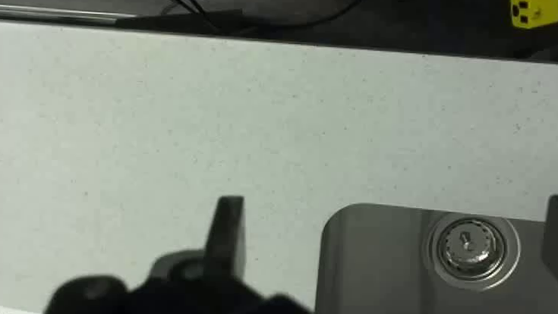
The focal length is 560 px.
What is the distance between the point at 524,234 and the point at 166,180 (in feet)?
1.498

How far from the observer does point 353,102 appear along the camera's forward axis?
0.537 meters

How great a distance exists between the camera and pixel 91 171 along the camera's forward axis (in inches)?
23.50

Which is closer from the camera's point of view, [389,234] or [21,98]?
[21,98]

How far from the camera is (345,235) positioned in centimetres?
73.9

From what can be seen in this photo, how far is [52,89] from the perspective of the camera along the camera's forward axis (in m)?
0.578

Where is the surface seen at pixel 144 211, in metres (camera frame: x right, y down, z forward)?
(-0.144, 0.058, 0.601)

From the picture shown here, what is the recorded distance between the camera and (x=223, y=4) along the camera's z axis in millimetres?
1396

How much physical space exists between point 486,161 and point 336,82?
0.163 metres

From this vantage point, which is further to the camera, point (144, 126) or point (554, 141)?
point (144, 126)

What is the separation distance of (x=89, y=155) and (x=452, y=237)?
0.466 metres

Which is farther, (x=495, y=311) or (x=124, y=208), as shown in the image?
(x=495, y=311)

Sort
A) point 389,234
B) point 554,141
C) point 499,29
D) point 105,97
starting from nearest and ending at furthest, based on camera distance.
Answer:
1. point 554,141
2. point 105,97
3. point 389,234
4. point 499,29

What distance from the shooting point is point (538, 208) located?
0.539 m

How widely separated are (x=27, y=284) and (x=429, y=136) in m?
0.477

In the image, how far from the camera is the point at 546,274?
2.363 ft

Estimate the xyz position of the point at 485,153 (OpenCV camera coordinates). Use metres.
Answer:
(0.198, -0.003, 0.531)

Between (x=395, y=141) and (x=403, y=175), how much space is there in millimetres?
36

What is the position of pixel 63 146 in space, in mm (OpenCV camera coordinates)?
(-229, -12, 593)

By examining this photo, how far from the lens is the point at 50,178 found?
606 millimetres

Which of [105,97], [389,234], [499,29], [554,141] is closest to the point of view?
[554,141]

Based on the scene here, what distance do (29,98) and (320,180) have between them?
0.316m

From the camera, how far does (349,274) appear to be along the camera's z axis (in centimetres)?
75.5
